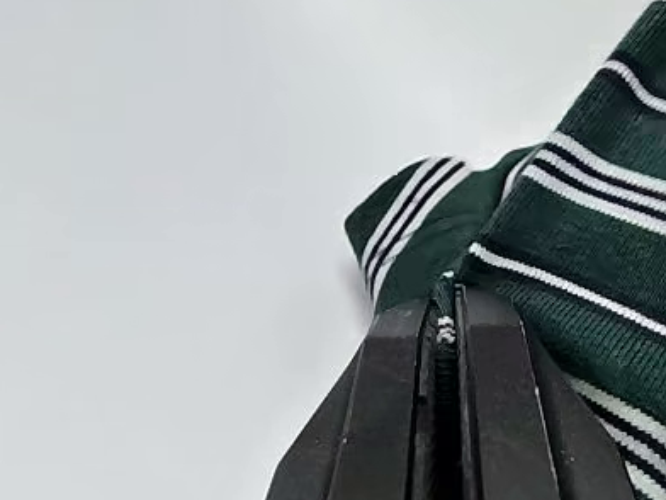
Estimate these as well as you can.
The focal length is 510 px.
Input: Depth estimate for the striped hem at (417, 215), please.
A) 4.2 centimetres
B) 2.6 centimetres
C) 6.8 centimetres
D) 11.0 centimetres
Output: D)
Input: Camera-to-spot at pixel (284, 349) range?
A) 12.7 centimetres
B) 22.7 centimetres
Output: A)
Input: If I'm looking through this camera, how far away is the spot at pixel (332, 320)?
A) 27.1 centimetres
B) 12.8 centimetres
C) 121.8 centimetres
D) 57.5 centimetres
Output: B)
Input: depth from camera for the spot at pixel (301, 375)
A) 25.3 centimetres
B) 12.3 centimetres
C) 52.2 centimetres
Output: B)
